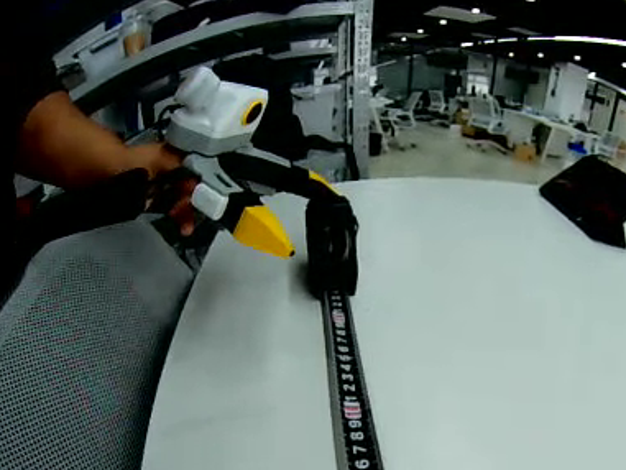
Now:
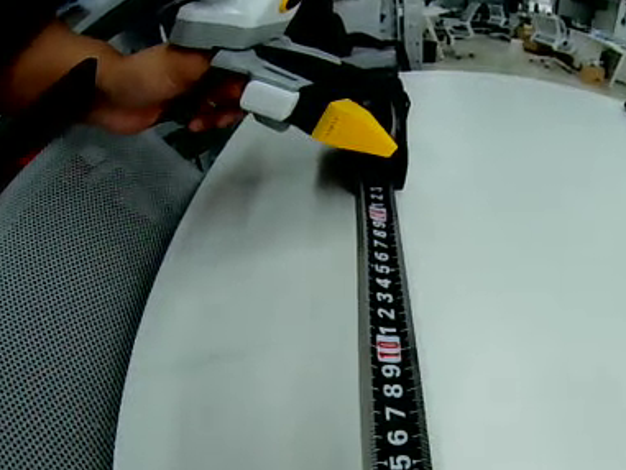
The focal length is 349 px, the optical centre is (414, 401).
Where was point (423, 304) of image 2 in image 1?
[375, 380]
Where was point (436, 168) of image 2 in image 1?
[380, 274]
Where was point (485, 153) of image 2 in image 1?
[419, 258]
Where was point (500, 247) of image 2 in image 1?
[429, 334]
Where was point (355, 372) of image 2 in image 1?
[330, 431]
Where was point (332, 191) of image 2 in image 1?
[302, 297]
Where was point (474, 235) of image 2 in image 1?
[409, 327]
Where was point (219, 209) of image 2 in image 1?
[211, 306]
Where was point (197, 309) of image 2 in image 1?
[202, 386]
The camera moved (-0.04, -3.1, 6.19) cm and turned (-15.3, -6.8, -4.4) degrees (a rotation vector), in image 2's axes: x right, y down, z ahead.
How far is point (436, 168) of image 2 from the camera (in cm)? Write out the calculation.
Same point in image 1: (380, 274)
Lens distortion: too large to triangulate
Depth by eye ≈ 21.9 cm
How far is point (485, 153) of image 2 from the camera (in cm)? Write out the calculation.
Same point in image 1: (419, 258)
Lens distortion: too large to triangulate
Depth by eye ≈ 22.8 cm
